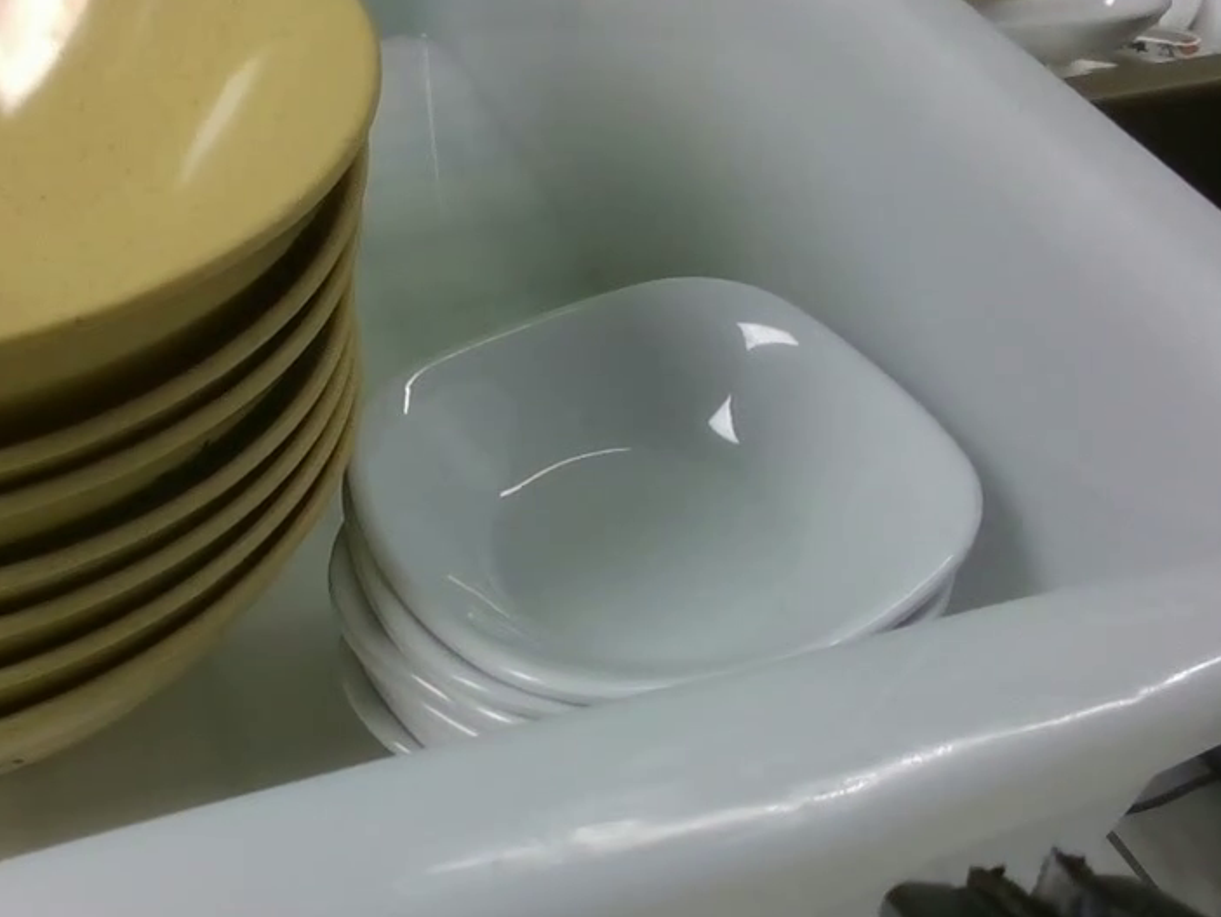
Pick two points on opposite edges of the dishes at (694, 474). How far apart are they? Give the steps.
True size ~ 12.2 cm
Edge pixels: (373, 559), (926, 413)
Size in pixels = sqrt((926 - 373)**2 + (559 - 413)**2) = 572 px
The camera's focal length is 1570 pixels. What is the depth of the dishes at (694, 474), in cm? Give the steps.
Depth = focal length * true size / size in pixels = 1570 * 12.2 / 572 = 33.5 cm
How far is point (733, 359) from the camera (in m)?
0.36
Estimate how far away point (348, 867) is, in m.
0.19
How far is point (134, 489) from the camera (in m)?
0.27
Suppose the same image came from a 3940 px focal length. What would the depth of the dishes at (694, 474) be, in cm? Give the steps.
Depth = focal length * true size / size in pixels = 3940 * 12.2 / 572 = 84.0 cm
